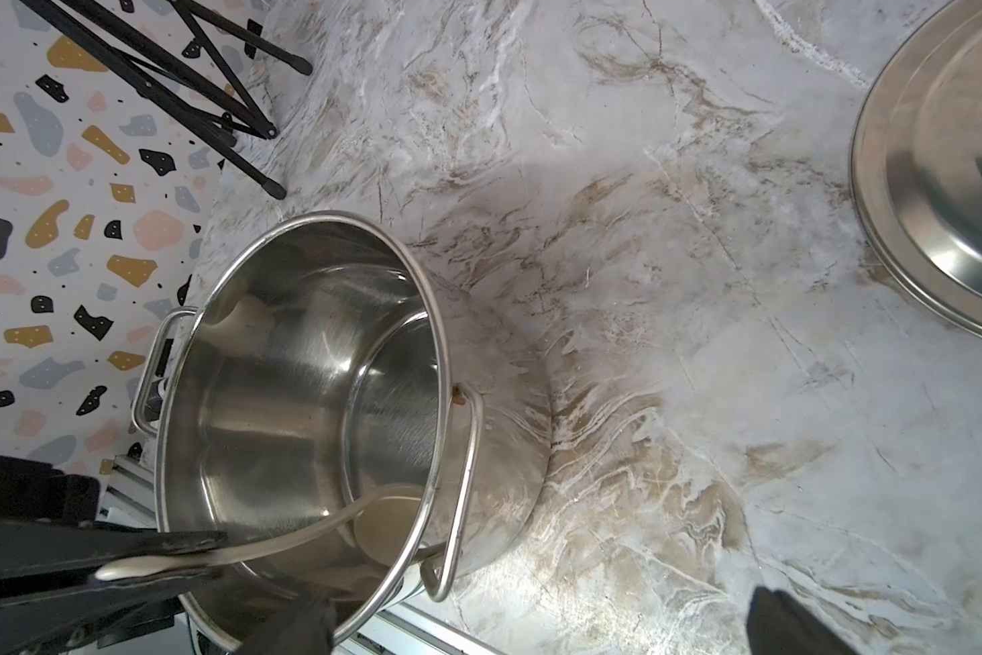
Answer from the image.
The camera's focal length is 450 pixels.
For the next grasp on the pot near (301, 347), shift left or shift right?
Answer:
left
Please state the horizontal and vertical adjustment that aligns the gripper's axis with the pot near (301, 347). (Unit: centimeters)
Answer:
23.3 to the left / 9.3 down
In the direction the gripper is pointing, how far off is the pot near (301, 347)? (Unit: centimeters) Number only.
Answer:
31.8
